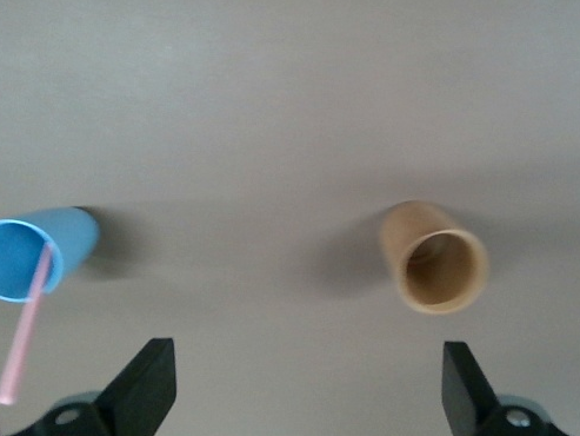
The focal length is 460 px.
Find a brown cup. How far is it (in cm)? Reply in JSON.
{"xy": [437, 259], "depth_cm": 51.4}
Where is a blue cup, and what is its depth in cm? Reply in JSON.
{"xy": [5, 248], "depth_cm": 44.7}
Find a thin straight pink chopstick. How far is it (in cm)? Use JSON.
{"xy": [13, 372], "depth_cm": 35.8}
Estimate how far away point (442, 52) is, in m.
0.498
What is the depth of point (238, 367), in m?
0.549
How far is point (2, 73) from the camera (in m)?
0.474
